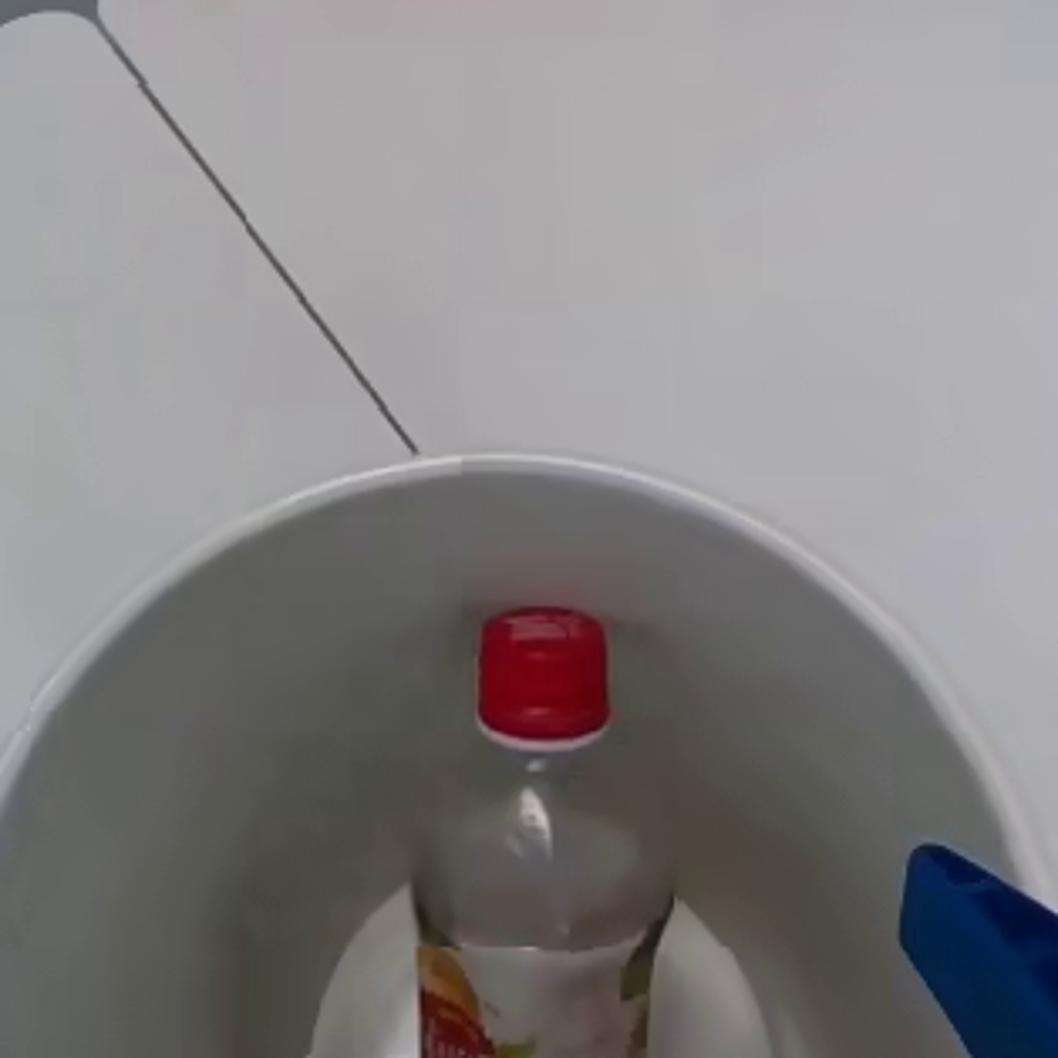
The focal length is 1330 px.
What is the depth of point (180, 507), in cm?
56.6
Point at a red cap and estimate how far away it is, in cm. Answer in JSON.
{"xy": [540, 668], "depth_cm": 31.5}
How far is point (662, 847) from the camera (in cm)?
32.7
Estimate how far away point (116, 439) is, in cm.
58.7
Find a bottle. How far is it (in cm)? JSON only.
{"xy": [540, 901], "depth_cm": 30.9}
